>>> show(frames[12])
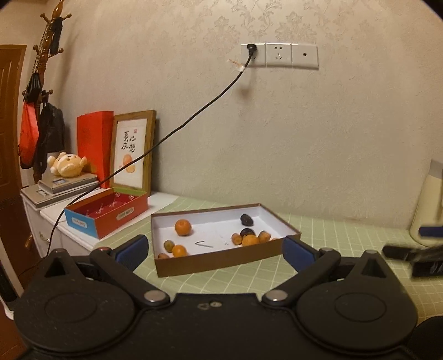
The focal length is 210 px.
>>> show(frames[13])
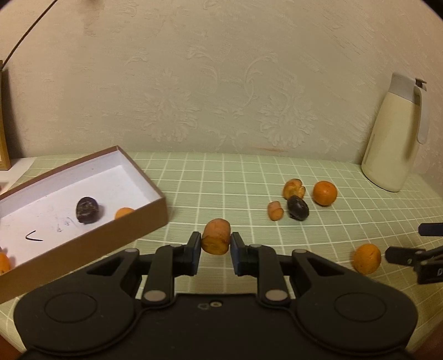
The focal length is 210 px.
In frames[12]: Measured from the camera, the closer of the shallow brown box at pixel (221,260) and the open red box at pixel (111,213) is the shallow brown box.
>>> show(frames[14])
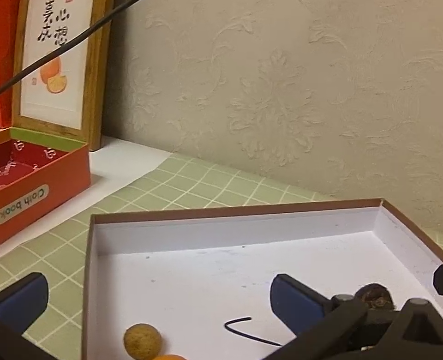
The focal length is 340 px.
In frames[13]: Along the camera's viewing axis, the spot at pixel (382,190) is thirty-seven centimetres out.
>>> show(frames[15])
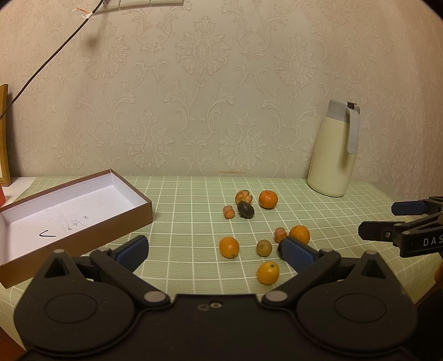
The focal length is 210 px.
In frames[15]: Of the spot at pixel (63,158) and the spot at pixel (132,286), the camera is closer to the spot at pixel (132,286).
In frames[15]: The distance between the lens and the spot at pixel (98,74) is forty-three centimetres.
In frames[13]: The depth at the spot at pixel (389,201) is thirty-four centimetres.
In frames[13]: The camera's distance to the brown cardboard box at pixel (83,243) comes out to nineteen centimetres.
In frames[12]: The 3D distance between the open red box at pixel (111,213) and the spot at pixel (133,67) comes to seventy centimetres.
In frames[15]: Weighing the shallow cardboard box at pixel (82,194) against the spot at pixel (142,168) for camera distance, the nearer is the shallow cardboard box at pixel (82,194).
